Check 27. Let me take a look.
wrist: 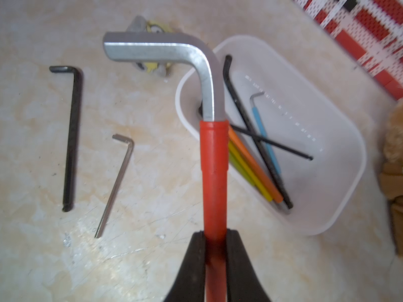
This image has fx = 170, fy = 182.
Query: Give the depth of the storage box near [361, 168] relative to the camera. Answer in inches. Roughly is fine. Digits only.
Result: 8
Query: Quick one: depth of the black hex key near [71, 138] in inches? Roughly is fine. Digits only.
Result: 10
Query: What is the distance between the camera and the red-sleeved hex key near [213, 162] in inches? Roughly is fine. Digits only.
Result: 3
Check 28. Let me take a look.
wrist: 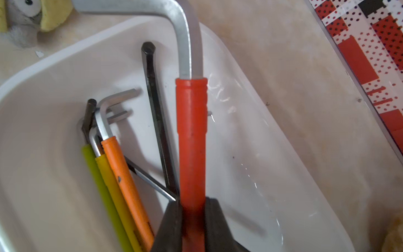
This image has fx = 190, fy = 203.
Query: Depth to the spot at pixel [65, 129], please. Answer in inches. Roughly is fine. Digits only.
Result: 6
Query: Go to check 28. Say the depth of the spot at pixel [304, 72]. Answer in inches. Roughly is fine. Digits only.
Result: 10
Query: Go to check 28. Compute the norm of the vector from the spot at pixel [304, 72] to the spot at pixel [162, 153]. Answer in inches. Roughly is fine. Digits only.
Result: 8
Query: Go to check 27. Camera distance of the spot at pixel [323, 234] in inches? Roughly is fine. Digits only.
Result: 10
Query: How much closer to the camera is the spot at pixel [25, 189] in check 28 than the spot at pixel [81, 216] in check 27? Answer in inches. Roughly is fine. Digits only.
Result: 5
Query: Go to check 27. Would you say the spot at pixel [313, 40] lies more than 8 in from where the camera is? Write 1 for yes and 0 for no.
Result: 1
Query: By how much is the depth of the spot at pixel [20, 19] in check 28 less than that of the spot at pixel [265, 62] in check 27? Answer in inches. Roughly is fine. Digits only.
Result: 5
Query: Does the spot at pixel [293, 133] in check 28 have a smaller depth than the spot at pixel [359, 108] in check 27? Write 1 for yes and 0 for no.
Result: 1
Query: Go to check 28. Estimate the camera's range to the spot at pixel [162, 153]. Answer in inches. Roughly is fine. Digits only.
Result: 7
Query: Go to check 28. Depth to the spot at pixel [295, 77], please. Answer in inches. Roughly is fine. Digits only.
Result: 10
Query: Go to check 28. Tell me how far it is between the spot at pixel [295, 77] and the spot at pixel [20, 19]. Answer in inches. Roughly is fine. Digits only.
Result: 11
